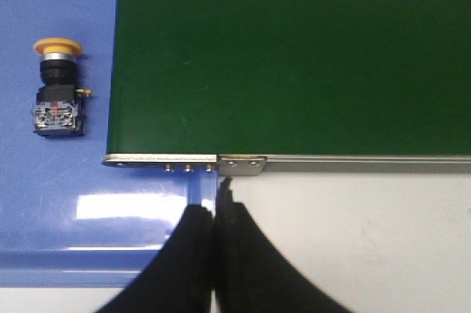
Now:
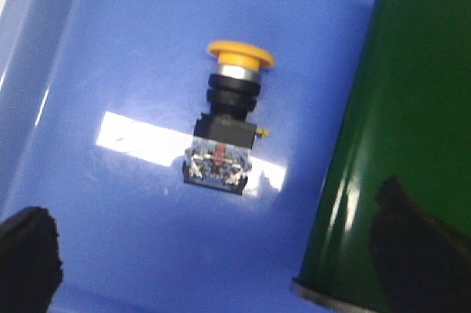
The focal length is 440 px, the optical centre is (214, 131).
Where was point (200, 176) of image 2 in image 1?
[44, 126]
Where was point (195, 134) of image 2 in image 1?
[37, 101]
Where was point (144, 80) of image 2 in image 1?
[4, 84]
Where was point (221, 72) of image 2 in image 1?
[45, 58]
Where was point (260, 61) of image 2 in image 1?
[70, 47]
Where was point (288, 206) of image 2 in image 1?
hidden
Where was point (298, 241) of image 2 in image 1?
hidden
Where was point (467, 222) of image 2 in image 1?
[194, 93]
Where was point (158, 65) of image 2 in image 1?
[12, 73]
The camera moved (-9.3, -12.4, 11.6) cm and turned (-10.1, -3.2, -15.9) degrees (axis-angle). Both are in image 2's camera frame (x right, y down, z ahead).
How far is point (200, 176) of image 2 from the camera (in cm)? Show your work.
Same point in image 1: (44, 126)
Lens distortion: small
Without the rotation = (44, 126) rotated by (10.1, 3.2, 15.9) degrees = (86, 5)
Disparity in y = 5 - 176 = -171 px
Pixels from centre = 5 - 131 = -126 px
Depth = (focal length · move down - pixels from centre · move ahead) / disparity = (440 · (-12.4) - (-126) · 11.6) / (-171) = (-5456 - (-1461.6)) / (-171) = -3994.4 / (-171) = 23.4 cm
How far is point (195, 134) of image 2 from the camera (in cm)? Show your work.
Same point in image 1: (37, 101)
Lens distortion: small
Without the rotation = (37, 101) rotated by (10.1, 3.2, 15.9) degrees = (85, -22)
Disparity in y = -22 - 134 = -156 px
Pixels from centre = -22 - 131 = -153 px
Depth = (focal length · move down - pixels from centre · move ahead) / disparity = (440 · (-12.4) - (-153) · 11.6) / (-156) = (-5456 - (-1774.8)) / (-156) = -3681.2 / (-156) = 23.6 cm
